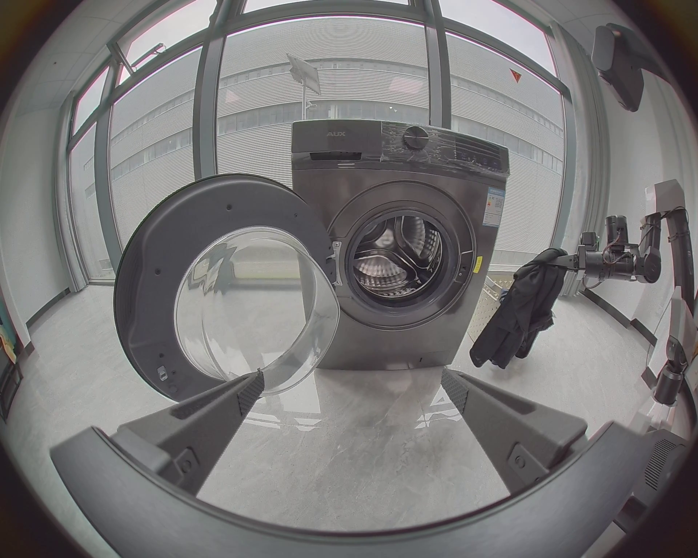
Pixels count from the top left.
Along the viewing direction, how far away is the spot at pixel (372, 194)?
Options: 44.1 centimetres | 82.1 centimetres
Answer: 44.1 centimetres
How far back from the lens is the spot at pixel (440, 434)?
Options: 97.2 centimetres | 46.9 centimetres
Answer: 46.9 centimetres
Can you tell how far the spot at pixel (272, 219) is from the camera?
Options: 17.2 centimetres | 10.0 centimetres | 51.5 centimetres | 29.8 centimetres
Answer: 29.8 centimetres
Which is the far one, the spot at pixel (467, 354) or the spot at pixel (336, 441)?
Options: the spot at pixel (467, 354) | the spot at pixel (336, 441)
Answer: the spot at pixel (467, 354)
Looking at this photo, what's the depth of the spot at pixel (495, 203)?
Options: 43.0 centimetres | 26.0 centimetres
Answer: 43.0 centimetres
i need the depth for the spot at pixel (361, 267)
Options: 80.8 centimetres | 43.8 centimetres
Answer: 80.8 centimetres
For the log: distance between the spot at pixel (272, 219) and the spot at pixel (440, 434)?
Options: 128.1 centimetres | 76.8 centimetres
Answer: 76.8 centimetres
